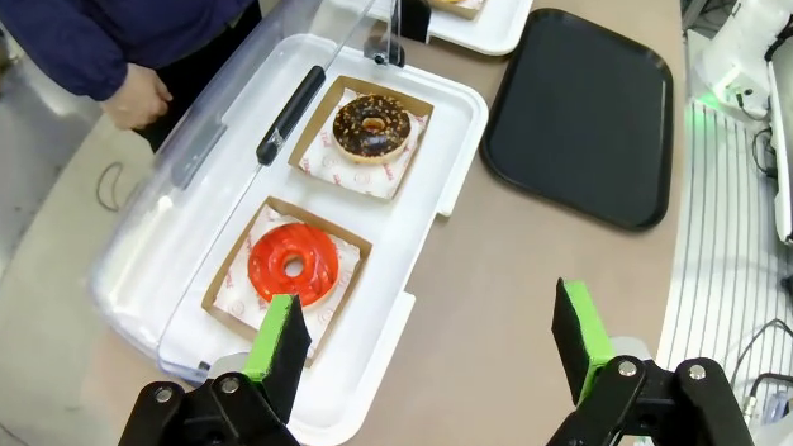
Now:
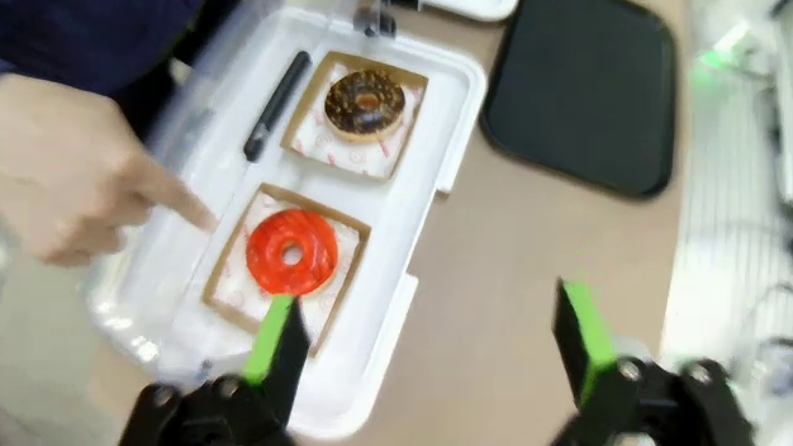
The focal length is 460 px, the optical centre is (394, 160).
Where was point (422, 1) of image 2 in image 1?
[430, 34]
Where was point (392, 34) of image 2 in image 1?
[400, 63]
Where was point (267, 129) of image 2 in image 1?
[281, 136]
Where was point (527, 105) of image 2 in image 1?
[527, 137]
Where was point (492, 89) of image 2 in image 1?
[493, 120]
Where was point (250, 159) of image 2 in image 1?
[262, 161]
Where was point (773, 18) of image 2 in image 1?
[768, 59]
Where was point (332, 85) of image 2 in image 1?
[341, 108]
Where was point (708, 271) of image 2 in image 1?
[701, 305]
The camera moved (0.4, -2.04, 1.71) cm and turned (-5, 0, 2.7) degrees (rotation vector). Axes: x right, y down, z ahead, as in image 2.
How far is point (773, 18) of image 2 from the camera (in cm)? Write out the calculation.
Same point in image 1: (768, 59)
Lens distortion: too large to triangulate
Depth ≈ 63.2 cm
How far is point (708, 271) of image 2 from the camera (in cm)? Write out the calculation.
Same point in image 1: (701, 305)
Lens distortion: too large to triangulate
Depth ≈ 57.5 cm
